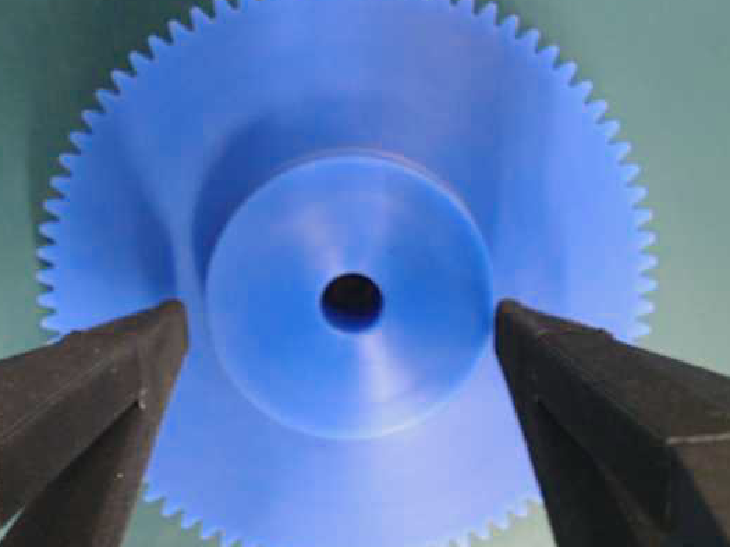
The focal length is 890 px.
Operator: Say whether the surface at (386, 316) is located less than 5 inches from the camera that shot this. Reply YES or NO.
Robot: NO
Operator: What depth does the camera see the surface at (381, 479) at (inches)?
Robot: The camera is 7.1 inches from the surface at (381, 479).
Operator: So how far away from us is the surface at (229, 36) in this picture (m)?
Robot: 0.164 metres, roughly.
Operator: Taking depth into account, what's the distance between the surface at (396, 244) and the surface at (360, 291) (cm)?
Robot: It's about 1.7 centimetres.
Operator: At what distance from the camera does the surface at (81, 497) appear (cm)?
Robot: 13.2 centimetres, roughly.
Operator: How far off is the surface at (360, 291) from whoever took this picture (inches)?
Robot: Maybe 6.9 inches.
